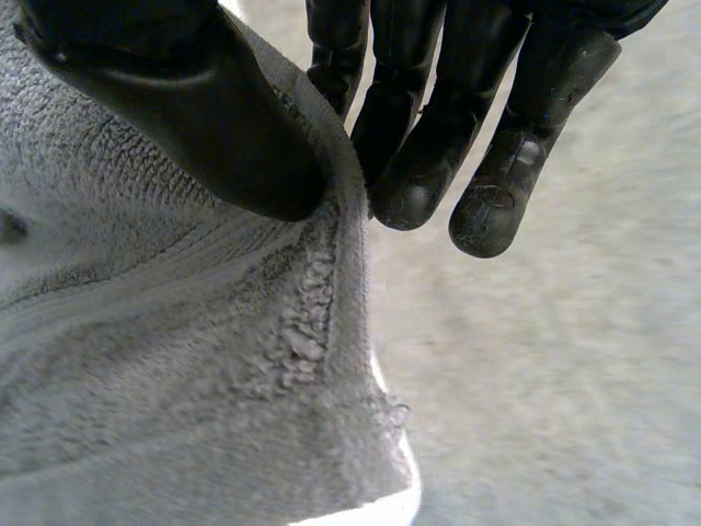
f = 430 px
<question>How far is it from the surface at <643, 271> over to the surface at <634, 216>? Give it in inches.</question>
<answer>About 2.8in</answer>
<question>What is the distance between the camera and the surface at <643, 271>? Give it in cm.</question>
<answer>About 55.0cm</answer>
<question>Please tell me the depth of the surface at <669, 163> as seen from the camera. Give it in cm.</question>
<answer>About 52.5cm</answer>
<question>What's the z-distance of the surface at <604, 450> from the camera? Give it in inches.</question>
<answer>About 23.4in</answer>
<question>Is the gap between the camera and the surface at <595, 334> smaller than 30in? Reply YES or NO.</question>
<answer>YES</answer>
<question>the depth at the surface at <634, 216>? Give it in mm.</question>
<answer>About 549mm</answer>
